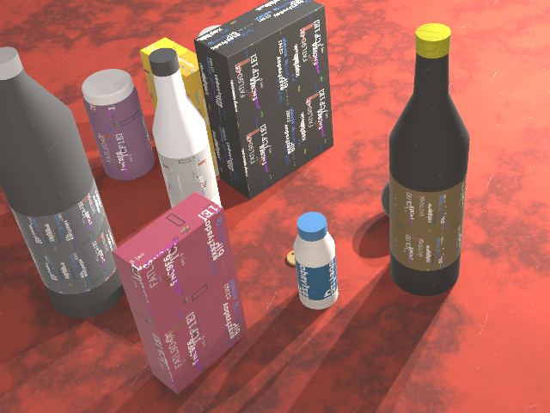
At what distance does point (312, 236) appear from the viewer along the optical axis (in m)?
0.798

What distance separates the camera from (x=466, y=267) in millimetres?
888

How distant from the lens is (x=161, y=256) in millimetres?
693

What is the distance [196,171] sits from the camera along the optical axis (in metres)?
0.914

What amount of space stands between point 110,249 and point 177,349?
0.158m

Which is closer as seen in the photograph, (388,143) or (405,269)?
(405,269)

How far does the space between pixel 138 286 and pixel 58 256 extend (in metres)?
0.162

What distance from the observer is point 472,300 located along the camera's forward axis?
852 mm

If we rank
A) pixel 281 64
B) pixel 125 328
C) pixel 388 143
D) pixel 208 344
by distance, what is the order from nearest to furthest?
pixel 208 344 < pixel 125 328 < pixel 281 64 < pixel 388 143

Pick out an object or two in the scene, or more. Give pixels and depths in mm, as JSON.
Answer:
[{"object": "jar", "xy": [118, 124], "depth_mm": 992}]

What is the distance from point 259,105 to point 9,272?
1.180 ft

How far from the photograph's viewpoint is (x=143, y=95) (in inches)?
47.57

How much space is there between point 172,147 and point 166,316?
0.227 meters

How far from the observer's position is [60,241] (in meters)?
0.809

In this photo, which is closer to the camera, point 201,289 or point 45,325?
point 201,289

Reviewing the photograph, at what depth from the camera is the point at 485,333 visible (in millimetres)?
818

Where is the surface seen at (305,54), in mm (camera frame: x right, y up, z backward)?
(36, 180, -949)

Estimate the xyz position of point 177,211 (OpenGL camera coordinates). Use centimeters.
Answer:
(-8.9, -0.4, -73.1)
